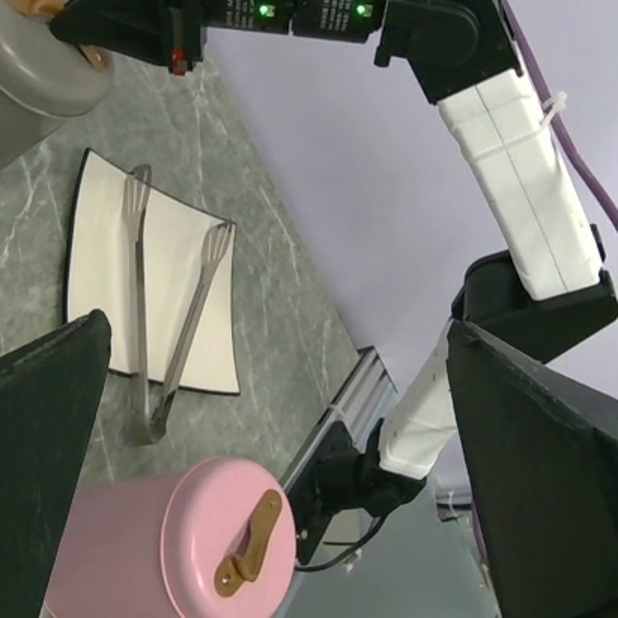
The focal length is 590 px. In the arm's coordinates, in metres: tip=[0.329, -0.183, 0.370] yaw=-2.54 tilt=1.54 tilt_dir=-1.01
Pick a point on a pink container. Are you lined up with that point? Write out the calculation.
Pink container: pixel (157, 546)
Spot straight below the gripper: left of the picture
Error right in the picture ≈ 0.157 m
Error up in the picture ≈ -0.004 m
Picture right, in the arm's axes = (cos(yaw), sin(yaw)) = (cos(-2.54), sin(-2.54)) = (-0.824, -0.566)
Picture up, in the arm's axes = (-sin(yaw), cos(yaw)) = (0.566, -0.824)
Move = error right × picture right + error up × picture up = 0.157 × (-0.824, -0.566) + (-0.004) × (0.566, -0.824) = (-0.132, -0.086) m
Goal = tip + move = (0.329, -0.183) + (-0.132, -0.086) = (0.197, -0.269) m
Distance to move = √((-0.132)² + (-0.086)²) = 0.158 m
Lined up (within 0.02 m)? 0.158 ≥ 0.02, so no
